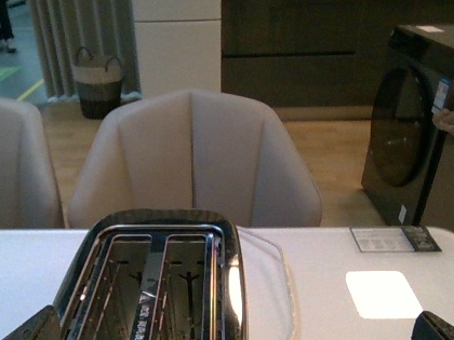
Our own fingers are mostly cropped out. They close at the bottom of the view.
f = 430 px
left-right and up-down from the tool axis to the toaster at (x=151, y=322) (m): 0.046 to the left, 0.160 down
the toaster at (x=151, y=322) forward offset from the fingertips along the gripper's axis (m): 0.176
